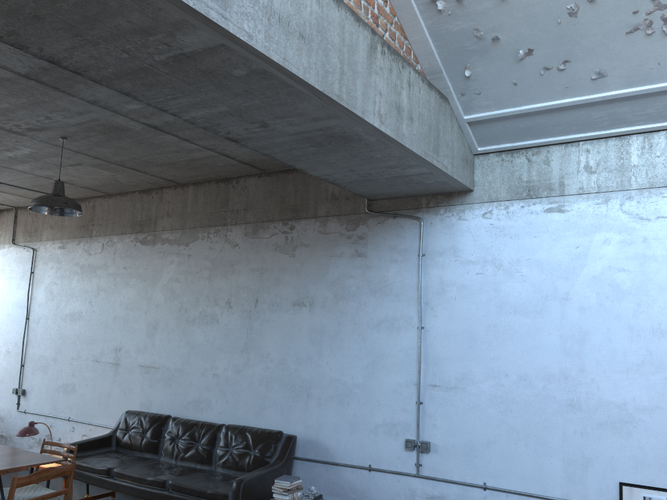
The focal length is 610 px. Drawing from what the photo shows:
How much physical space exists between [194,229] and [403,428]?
358 cm

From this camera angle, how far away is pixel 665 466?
15.2 ft

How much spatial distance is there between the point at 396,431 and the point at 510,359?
1.31 metres

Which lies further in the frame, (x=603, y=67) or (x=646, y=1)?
(x=603, y=67)

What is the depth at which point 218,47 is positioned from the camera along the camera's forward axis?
9.89 ft

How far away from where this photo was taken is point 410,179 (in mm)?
5394

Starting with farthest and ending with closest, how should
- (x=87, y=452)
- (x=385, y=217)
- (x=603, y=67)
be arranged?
(x=87, y=452)
(x=385, y=217)
(x=603, y=67)

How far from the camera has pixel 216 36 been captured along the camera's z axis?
2.90 metres

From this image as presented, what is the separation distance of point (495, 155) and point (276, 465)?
3.62m

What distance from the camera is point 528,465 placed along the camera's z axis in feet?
16.9

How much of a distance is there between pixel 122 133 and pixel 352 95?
2974 mm

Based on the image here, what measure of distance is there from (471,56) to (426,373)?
284 centimetres

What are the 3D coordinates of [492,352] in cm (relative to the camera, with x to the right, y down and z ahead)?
(141, 91, 544)

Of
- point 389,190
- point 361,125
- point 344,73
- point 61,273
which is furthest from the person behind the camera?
point 61,273

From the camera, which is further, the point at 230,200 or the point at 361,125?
the point at 230,200

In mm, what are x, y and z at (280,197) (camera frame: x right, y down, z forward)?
(-604, -604, 6948)

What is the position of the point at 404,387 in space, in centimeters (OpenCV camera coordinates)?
(68, 131, 583)

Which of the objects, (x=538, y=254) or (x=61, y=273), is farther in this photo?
(x=61, y=273)

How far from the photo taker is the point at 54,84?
4.76 meters

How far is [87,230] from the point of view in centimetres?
874

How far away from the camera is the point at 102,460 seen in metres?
6.64

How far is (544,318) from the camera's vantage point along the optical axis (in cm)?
524

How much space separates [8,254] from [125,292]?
9.67 ft
